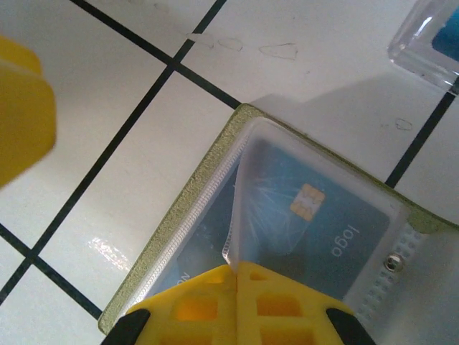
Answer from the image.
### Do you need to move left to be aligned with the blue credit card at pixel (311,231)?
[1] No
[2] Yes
1

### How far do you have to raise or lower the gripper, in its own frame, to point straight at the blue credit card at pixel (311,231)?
Up 0.4 inches

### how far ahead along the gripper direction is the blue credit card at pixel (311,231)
0.5 inches

